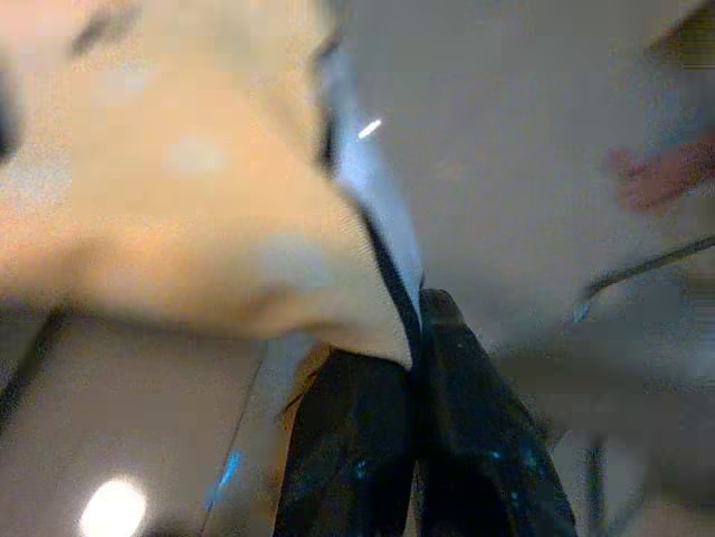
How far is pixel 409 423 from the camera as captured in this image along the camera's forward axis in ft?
0.212

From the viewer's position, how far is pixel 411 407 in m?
0.067

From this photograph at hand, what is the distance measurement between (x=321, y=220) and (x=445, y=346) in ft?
0.087

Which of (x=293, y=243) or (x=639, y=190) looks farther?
(x=639, y=190)

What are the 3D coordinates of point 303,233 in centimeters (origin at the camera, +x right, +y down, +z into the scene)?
(-0.8, -0.6, 6.7)

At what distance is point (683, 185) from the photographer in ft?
3.080

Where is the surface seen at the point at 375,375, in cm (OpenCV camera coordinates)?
(0.2, 1.5, 6.6)

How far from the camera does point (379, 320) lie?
6.9cm

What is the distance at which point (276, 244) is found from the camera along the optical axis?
0.221 ft

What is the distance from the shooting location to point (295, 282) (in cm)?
6.8

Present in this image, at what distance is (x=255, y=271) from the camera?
0.222ft

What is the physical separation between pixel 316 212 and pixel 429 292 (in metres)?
0.025

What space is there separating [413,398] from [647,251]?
1.007 metres

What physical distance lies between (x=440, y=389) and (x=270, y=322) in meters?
0.027

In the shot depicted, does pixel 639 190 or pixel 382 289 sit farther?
pixel 639 190

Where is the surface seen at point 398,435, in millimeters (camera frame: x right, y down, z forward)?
(5, 22, 62)

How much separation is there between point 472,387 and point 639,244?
3.264ft

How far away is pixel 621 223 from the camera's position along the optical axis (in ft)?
2.948

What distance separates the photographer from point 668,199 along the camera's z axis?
0.979 meters
